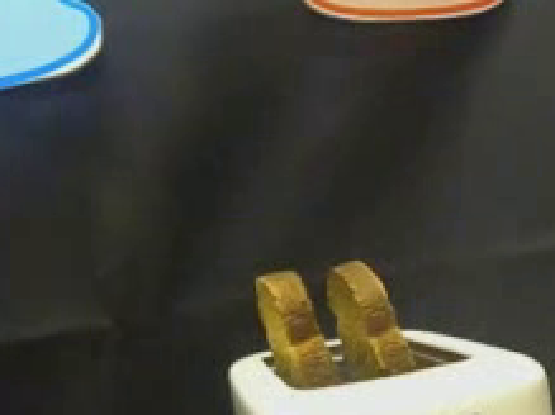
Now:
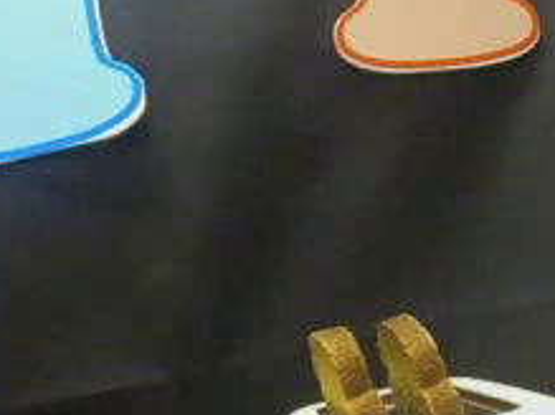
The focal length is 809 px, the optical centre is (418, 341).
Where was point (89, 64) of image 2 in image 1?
[47, 2]
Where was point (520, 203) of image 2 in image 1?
[480, 159]
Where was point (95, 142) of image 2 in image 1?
[47, 80]
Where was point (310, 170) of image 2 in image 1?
[266, 118]
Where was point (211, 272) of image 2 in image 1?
[160, 217]
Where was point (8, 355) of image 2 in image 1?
out of view
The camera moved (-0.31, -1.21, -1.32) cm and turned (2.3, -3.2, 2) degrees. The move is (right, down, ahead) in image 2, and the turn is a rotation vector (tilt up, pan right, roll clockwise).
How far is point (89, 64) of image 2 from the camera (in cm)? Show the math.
In image 1: (47, 2)
Lens distortion: too large to triangulate
Depth ~ 46.0 cm
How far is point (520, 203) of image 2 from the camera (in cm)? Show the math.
In image 1: (480, 159)
Lens distortion: too large to triangulate
Depth ~ 54.7 cm
